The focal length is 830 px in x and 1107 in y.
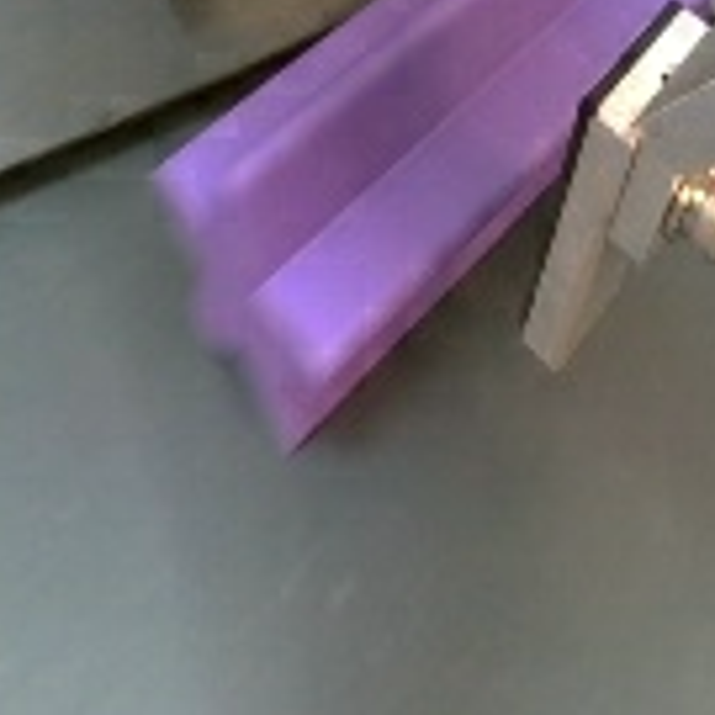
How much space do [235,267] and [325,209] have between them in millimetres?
17

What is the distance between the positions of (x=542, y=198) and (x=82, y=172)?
0.10 m

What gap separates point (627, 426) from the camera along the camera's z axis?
0.501 ft

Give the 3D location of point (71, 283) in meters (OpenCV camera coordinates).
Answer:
(-0.057, -0.011, 0.161)

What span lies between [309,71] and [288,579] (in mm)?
63

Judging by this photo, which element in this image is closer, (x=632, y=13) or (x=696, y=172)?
(x=696, y=172)

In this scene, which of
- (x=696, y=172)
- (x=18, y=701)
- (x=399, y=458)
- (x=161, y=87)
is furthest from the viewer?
(x=161, y=87)

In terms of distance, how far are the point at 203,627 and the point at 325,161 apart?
59 millimetres

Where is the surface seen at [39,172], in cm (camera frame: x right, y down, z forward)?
(-6.9, -3.0, 17.3)

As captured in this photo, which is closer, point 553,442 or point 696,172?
point 696,172

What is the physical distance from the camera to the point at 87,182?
17.3cm

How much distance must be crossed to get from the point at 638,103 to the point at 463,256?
4.3 centimetres

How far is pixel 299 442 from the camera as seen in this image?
0.15 meters

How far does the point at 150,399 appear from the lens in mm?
151

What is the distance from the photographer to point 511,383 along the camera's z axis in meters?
0.16

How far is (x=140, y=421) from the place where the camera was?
14.8cm

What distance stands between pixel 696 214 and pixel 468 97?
5.2 cm

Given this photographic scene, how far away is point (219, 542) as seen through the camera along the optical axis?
13.9 centimetres

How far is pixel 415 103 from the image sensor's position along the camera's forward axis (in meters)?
0.14

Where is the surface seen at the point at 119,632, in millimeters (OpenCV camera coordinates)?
(-38, 33, 132)

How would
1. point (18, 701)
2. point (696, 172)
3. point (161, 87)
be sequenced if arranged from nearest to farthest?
point (696, 172) → point (18, 701) → point (161, 87)

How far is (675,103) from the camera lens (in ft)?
0.33

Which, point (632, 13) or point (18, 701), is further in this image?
point (632, 13)
